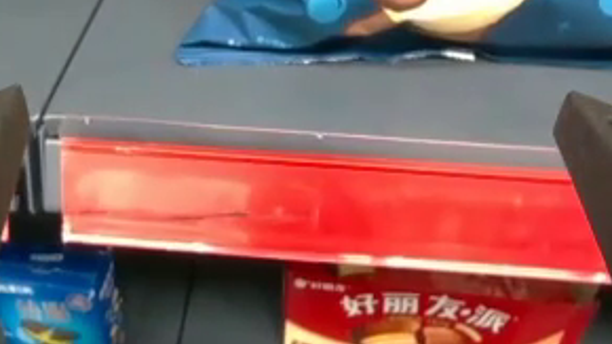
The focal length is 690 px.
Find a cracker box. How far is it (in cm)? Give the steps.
Position in the image: (469, 323)
Edge pixels: (286, 308), (581, 334)
Apparent size = √((581 - 286)² + (334 - 308)²) = 296 px
True size ≈ 26.5 cm
Depth = focal length · true size / apparent size = 690 · 26.5 / 296 = 61.8 cm
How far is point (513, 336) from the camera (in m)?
0.628
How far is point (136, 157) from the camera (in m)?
0.261
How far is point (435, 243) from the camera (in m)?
0.260
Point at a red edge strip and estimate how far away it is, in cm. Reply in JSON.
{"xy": [309, 207], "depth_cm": 26.0}
